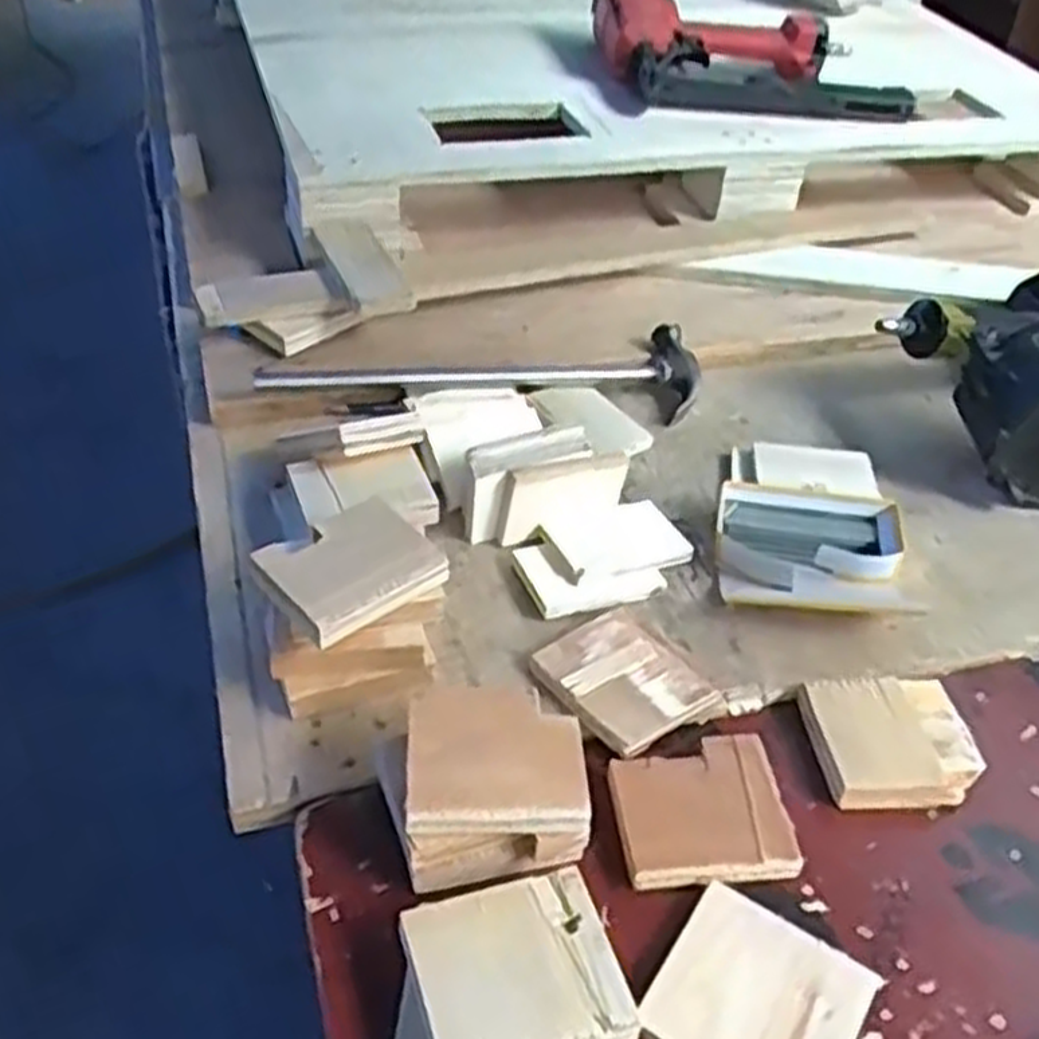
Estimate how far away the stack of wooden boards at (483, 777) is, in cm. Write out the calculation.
Edge pixels: (379, 781), (588, 781)
Real span across the view: about 11.0 cm
Apparent span = 588 - 379 = 209 px
Focal length: about 1050 px
Distance = focal length * real span / apparent span = 1050 * 11.0 / 209 = 55.3 cm
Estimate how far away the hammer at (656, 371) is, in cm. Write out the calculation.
Edge pixels: (255, 374), (699, 374)
Real span across the view: about 35.8 cm
Apparent span = 699 - 255 = 444 px
Distance = focal length * real span / apparent span = 1050 * 35.8 / 444 = 84.7 cm
